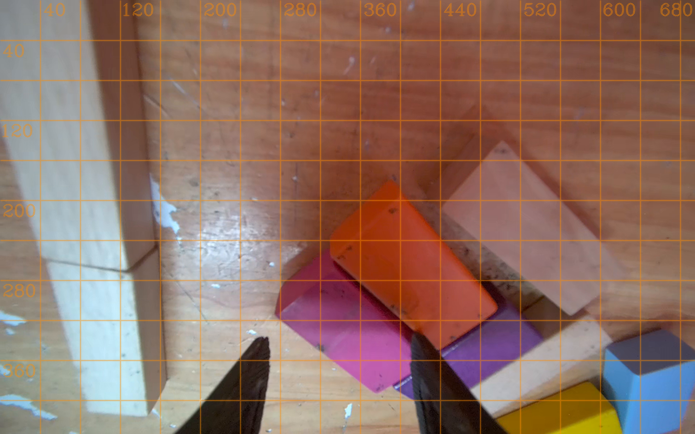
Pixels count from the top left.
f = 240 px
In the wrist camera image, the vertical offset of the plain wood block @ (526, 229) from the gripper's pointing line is 4.8 centimetres up.
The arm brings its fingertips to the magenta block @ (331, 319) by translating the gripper 0.4 centimetres left, 1.7 centimetres up and 0.0 centimetres back.
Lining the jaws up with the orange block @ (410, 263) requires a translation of 2.2 centimetres right and 3.8 centimetres up.
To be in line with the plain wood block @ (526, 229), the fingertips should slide 6.0 centimetres right.
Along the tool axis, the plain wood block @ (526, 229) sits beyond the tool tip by 0.6 centimetres.
